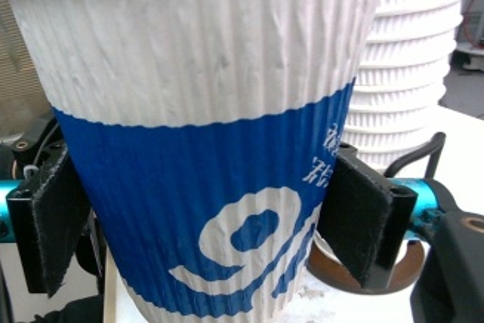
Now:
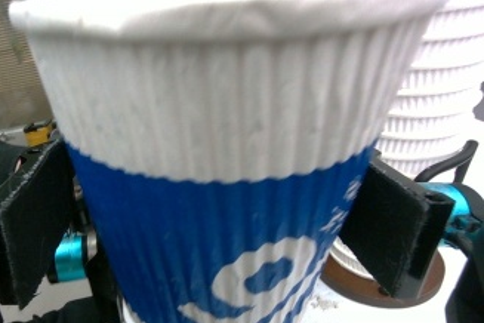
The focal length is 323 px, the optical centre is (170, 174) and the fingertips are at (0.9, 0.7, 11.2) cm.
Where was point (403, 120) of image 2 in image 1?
[372, 115]
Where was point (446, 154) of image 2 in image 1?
[415, 146]
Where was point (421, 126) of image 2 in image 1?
[389, 120]
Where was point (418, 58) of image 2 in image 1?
[381, 56]
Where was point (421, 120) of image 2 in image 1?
[388, 115]
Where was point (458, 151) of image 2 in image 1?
[426, 142]
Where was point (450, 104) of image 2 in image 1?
[415, 98]
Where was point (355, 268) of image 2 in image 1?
[336, 259]
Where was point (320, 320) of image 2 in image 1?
[306, 308]
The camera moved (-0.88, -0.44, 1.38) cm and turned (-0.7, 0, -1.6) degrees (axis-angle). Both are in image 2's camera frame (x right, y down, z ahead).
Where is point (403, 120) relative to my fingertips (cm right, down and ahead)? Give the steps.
In image 1: (372, 115)
Lens distortion: small
Corrected for the turn = (372, 115) rotated by (0.7, 0, 1.6) degrees = (374, 117)
Shift in x = 374 - 403 = -29 px
Pixels from centre = 374 - 170 = 204 px
Depth = (focal length · move right - pixels from centre · move ahead) / shift = (323 · (-0.88) - 204 · 1.38) / (-29) = (-284.24 - 281.52) / (-29) = -565.76 / (-29) = 19.5 cm
Right of the camera = (x - centre x) · depth / focal length = (403 - 170) · 19.5 / 323 = 14.1 cm
Down from the camera = (y - centre y) · depth / focal length = (120 - 174) · 19.5 / 323 = -3.3 cm
Offset = (right, down, depth) - fingertips = (14.1, -3.3, 19.5) - (0.9, 0.7, 11.2) = (13.2, -4.0, 8.3) cm
Would the fingertips close on that exact spot? no
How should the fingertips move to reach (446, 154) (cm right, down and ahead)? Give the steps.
In image 1: (415, 146)
Lens distortion: small
Corrected for the turn = (415, 146) rotated by (0.7, 0, 1.6) degrees = (416, 149)
Shift in x = 416 - 446 = -30 px
Pixels from centre = 416 - 170 = 246 px
Depth = (focal length · move right - pixels from centre · move ahead) / shift = (323 · (-0.88) - 246 · 1.38) / (-30) = (-284.24 - 339.48) / (-30) = -623.72 / (-30) = 20.8 cm
Right of the camera ≈ 18.0 cm
Down from the camera ≈ -1.3 cm
Offset = (right, down, depth) - fingertips = (18.0, -1.3, 20.8) - (0.9, 0.7, 11.2) = (17.1, -2.0, 9.6) cm
Would the fingertips close on that exact spot? no
